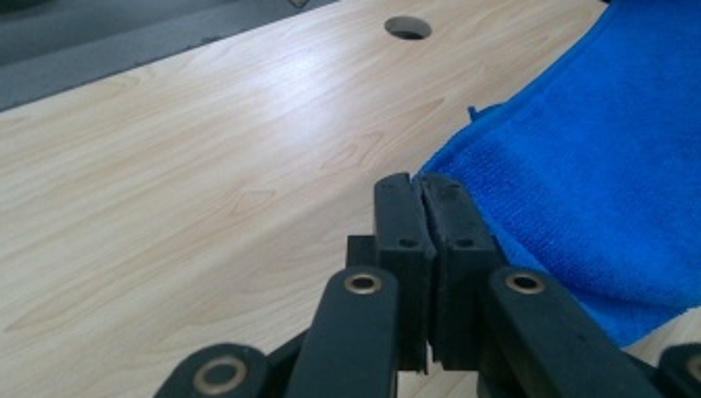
Input: Quick one: depth of the point at x=211, y=76? [cm] Answer in a sentence.
Output: It's about 38.4 cm away.
Input: Say the depth of the point at x=175, y=255. [cm] Tell me briefly.
Output: Estimated at 26.8 cm.
Input: does the point at x=475, y=309 sit further than 20 cm away from the lens
Output: Nope
Input: Seen from the camera, which is farther off, the point at x=677, y=107 or the point at x=113, y=11? Tell me briefly.
Output: Farther: the point at x=113, y=11
Input: Is the point at x=30, y=282 or is the point at x=631, y=3 the farther one from the camera? Tell me briefly.
Output: Looks like the point at x=30, y=282.
Input: Measure the point at x=113, y=11 to the point at x=211, y=76, straight line. [cm] Answer in a sentence.
Output: It comes to 145.3 cm.
